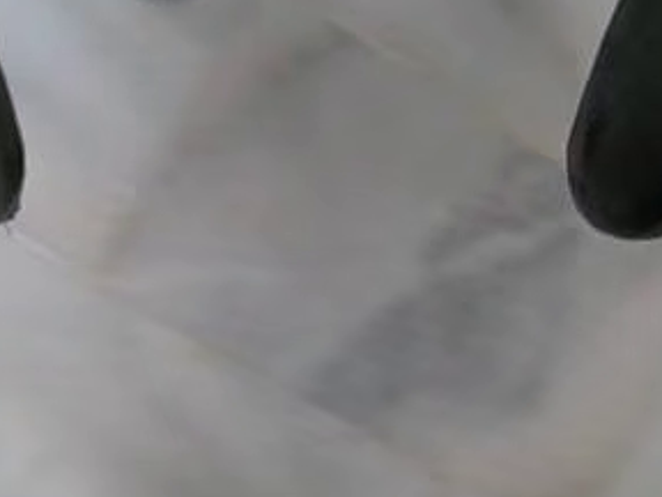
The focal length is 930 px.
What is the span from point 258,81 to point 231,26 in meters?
0.044

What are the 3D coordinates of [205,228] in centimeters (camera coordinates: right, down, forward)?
(-9.0, -1.4, 66.7)

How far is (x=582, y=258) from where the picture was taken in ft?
2.311

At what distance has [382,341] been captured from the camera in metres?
0.680

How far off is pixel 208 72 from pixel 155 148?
0.066 meters

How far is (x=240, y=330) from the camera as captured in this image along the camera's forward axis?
0.673 meters

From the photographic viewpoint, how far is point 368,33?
670 millimetres

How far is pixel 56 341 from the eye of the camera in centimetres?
66.8

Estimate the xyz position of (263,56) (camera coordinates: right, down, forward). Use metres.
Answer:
(-0.049, -0.138, 0.669)

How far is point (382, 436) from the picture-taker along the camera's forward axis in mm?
690

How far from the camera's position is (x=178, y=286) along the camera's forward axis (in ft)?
2.193

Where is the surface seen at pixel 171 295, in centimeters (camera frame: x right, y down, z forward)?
(-11.5, 3.4, 66.9)

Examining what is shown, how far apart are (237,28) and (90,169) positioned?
0.146m

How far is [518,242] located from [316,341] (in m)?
0.164

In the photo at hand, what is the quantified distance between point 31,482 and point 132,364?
11.5cm

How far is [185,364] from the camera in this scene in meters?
0.672

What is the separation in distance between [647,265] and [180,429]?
375 mm

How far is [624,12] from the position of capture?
0.091m
